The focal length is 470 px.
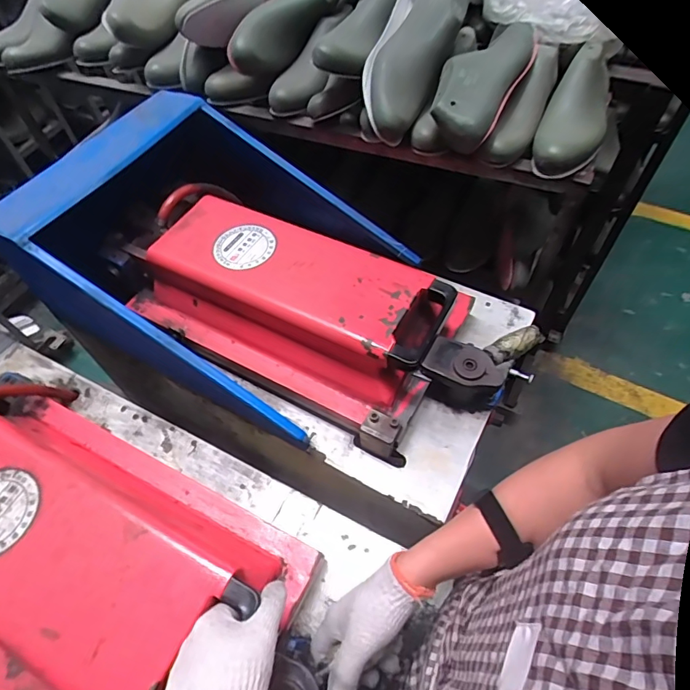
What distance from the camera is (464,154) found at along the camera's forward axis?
27.77 inches

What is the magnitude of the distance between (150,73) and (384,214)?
50.4 cm

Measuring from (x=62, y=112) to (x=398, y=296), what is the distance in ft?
5.880

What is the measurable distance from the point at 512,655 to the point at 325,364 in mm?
427

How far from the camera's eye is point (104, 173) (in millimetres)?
713

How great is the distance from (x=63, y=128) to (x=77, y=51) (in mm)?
1097

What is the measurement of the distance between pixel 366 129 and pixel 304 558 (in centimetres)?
62.1

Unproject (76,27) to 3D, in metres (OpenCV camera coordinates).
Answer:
(-0.509, -0.602, 0.898)

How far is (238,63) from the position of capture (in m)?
0.778

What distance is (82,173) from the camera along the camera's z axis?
71.6 cm

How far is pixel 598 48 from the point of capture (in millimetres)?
771

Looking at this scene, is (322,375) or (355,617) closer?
(355,617)

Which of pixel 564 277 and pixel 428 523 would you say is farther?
pixel 564 277

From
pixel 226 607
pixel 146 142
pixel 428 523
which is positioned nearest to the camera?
pixel 226 607

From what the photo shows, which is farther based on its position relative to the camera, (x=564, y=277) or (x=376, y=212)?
(x=564, y=277)

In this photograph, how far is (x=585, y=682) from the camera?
0.248 meters

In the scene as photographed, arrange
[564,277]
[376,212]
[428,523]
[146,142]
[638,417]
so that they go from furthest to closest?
[638,417] → [564,277] → [376,212] → [146,142] → [428,523]

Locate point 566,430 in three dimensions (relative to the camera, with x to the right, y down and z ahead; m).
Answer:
(0.775, 0.301, 1.659)

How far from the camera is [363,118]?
0.730 m

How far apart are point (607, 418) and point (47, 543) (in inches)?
69.12

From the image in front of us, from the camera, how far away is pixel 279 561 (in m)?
0.553

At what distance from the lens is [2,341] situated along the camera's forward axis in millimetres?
1591

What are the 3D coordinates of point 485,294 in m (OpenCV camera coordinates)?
(0.246, -0.089, 0.827)
